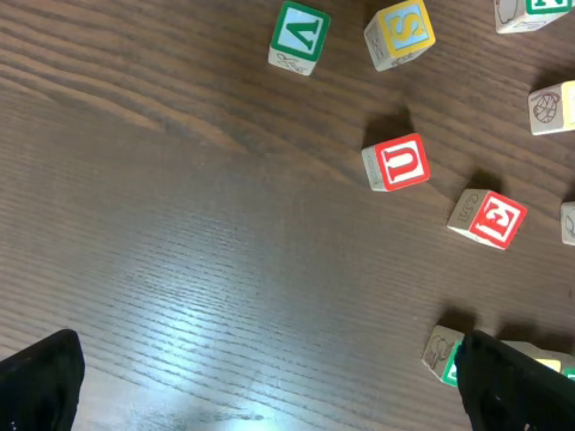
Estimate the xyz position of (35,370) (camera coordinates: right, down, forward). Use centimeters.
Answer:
(-5.2, 3.2, 7.7)

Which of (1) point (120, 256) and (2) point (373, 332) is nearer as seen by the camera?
(1) point (120, 256)

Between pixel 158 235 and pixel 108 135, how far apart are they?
75mm

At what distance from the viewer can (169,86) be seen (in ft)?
0.847

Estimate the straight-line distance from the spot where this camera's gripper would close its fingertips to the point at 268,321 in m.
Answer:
0.187

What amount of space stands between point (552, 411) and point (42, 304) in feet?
0.962

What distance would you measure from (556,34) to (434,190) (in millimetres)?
137

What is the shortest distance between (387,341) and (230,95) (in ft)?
0.680

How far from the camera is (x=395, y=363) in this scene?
0.288 meters

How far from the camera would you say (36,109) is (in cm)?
25.2

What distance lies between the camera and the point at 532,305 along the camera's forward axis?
293mm

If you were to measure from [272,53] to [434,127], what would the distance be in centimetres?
12.3

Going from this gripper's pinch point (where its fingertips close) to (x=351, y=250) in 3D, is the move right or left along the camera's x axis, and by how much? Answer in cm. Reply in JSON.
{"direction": "right", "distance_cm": 5.1}

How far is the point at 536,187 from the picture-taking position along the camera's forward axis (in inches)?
11.26

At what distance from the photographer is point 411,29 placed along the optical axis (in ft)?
0.784

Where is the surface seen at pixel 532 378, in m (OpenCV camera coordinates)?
(0.043, 0.029, 0.070)

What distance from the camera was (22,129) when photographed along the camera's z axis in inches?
9.91

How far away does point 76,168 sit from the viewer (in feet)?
0.843

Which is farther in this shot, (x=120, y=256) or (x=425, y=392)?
(x=425, y=392)

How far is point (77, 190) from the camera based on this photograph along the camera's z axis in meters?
0.258

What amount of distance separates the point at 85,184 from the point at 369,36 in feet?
0.704

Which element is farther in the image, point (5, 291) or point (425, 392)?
point (425, 392)

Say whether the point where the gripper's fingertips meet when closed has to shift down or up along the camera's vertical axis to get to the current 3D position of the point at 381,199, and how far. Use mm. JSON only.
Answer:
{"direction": "up", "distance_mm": 45}

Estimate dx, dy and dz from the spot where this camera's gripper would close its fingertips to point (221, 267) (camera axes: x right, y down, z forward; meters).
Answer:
(-0.041, 0.003, 0.176)

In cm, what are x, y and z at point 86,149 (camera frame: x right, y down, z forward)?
(-13.6, -4.5, 25.7)
